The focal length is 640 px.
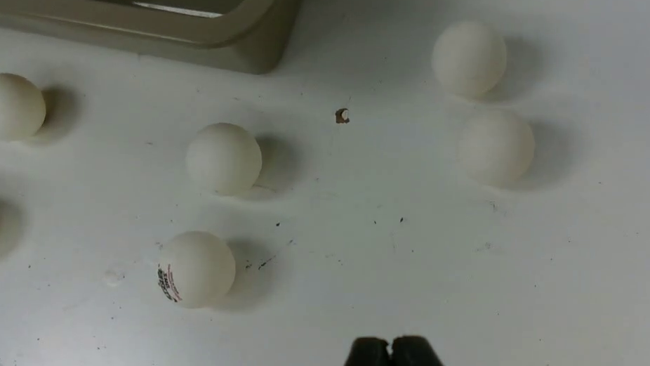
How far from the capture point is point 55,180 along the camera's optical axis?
0.40 meters

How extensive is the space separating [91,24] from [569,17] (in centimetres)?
26.0

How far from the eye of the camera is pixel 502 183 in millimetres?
326

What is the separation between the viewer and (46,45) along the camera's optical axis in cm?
43.9

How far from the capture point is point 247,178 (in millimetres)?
351

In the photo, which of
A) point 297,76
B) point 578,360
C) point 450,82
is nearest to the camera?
point 578,360

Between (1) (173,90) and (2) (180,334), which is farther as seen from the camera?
(1) (173,90)

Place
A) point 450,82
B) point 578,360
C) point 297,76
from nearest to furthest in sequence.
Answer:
point 578,360
point 450,82
point 297,76

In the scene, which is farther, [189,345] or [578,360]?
[189,345]

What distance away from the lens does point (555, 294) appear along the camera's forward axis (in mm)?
319

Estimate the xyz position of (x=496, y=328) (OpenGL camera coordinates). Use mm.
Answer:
(88, -75, -319)

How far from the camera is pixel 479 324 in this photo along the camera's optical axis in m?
0.32

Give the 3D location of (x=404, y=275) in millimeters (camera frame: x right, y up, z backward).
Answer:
(43, -49, -338)

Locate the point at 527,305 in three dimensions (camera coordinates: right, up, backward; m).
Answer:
(0.104, -0.063, -0.320)

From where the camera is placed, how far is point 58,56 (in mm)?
433

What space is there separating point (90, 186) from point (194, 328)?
113 millimetres

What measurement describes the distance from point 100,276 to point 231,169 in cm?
10.4

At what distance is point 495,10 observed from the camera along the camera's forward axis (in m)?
0.38

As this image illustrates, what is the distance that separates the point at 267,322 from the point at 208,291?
0.128 ft

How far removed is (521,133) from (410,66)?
91 millimetres

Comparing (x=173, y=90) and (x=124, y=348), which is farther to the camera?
(x=173, y=90)

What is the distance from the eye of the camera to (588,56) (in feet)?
1.18

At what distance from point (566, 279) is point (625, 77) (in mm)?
121
